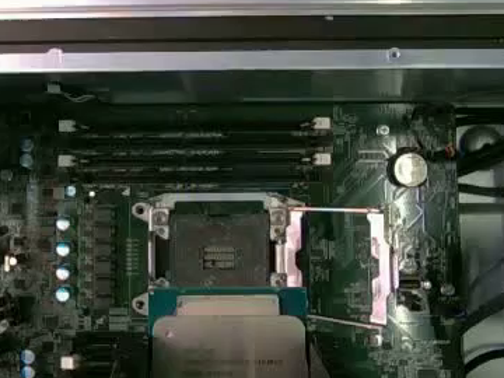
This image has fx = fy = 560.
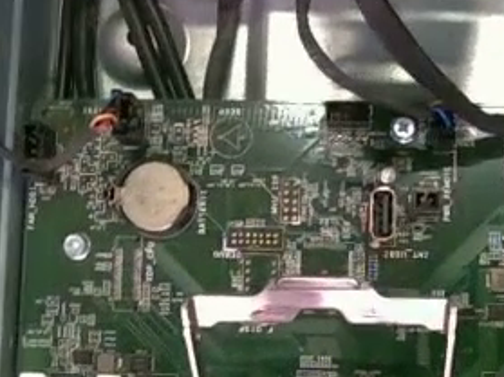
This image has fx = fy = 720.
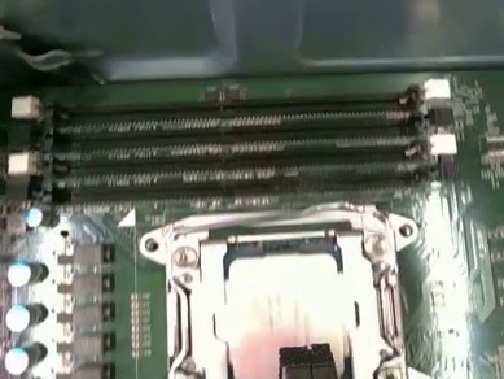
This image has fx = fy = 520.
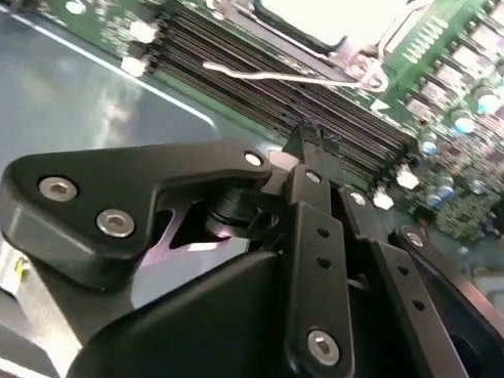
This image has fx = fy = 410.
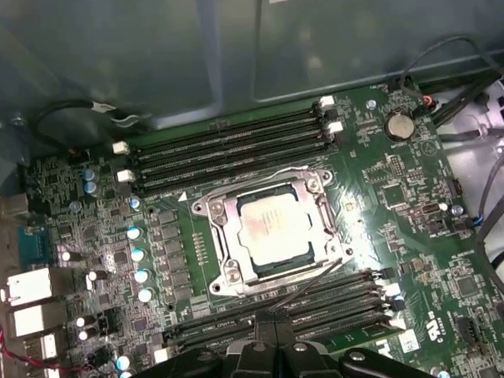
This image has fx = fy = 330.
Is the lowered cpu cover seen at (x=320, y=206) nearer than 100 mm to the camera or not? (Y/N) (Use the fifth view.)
N
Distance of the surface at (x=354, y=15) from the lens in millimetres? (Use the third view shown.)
158 mm.
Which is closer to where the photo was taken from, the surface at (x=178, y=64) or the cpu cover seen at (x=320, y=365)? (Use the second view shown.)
The cpu cover seen at (x=320, y=365) is nearer.
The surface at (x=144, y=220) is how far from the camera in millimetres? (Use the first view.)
331 mm, roughly.
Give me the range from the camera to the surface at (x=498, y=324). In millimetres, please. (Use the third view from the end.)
It's about 188 mm away.
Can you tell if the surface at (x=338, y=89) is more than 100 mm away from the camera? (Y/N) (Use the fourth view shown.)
Y
